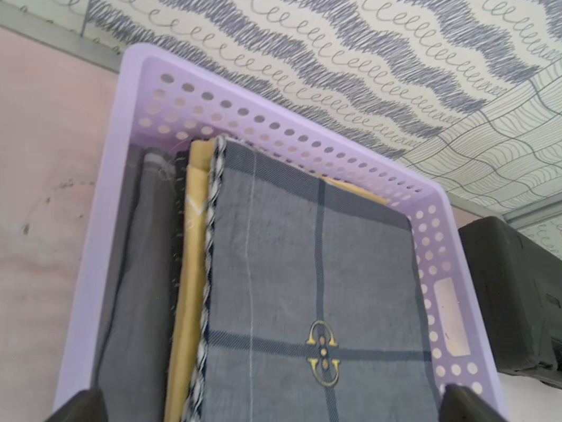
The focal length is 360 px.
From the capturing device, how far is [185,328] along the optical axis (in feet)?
0.661

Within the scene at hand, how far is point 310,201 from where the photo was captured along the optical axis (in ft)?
0.897

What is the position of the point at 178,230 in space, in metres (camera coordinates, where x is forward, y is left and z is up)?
(0.240, 0.069, -0.012)

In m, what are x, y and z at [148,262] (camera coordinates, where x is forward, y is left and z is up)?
(0.222, 0.083, -0.030)

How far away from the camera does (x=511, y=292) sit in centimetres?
44.9

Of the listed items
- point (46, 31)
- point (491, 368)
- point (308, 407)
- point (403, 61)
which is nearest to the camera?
point (308, 407)

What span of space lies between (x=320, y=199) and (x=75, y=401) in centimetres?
21.7

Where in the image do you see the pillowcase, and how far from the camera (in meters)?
(311, 309), 0.246 meters

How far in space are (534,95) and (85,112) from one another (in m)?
0.462

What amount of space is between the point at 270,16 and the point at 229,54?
0.052 meters

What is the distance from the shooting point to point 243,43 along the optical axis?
316 millimetres

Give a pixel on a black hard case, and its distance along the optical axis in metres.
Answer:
(531, 298), 0.459 metres

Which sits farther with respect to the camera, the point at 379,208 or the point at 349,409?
the point at 379,208

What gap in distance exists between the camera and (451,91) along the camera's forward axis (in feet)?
1.289

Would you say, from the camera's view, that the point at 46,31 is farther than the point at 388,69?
No

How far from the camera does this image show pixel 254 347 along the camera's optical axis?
206mm

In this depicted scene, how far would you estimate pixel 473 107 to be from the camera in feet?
1.378

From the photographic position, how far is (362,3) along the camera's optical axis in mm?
293

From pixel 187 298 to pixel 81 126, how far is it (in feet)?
0.481
